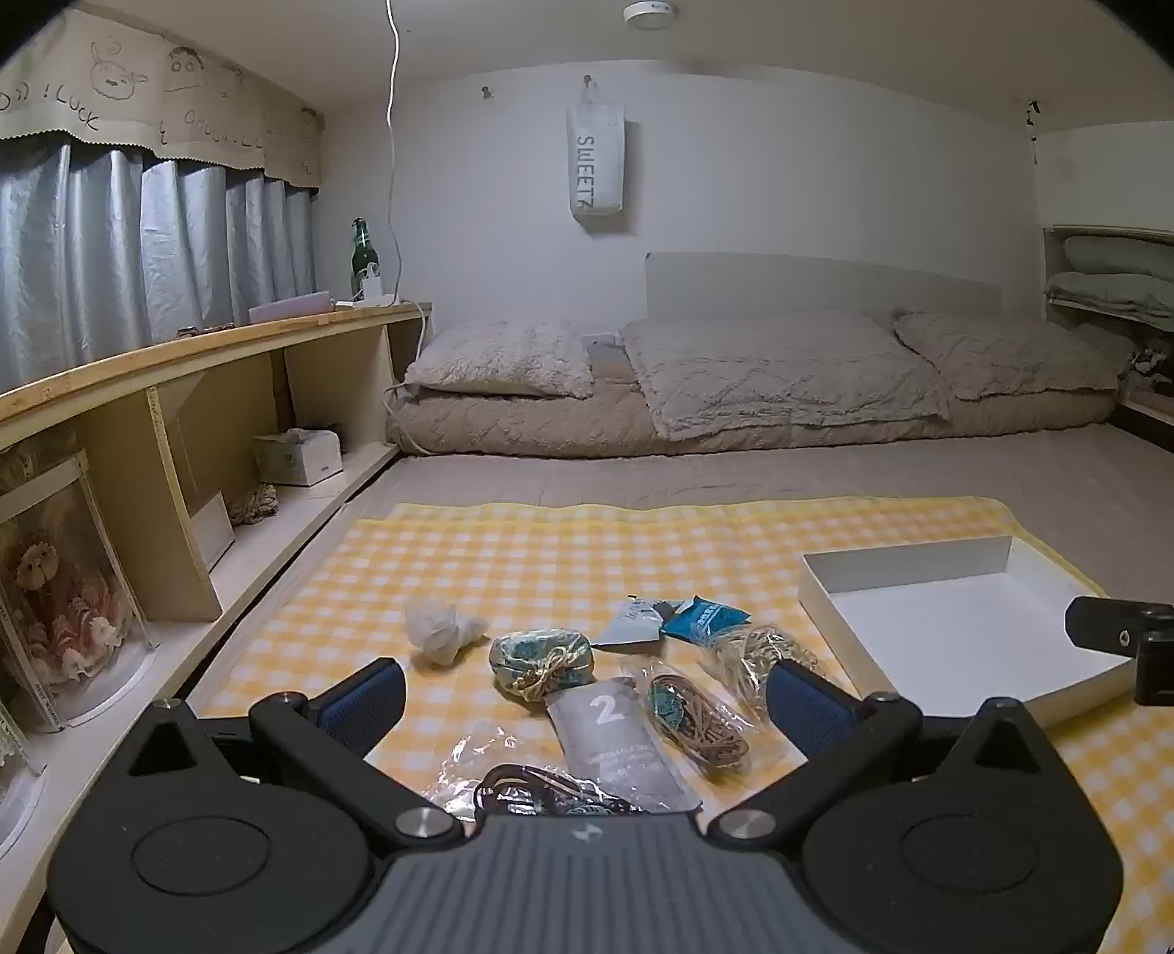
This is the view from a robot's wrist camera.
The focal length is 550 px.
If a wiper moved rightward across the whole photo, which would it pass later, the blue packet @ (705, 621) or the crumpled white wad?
The blue packet
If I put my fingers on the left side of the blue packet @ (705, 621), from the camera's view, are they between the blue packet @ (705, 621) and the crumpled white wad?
Yes
